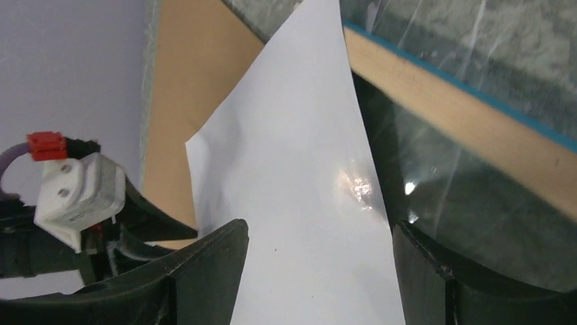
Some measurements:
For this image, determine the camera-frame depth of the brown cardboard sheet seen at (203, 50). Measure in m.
From where the picture was taken, the brown cardboard sheet seen at (203, 50) is about 0.340 m away.
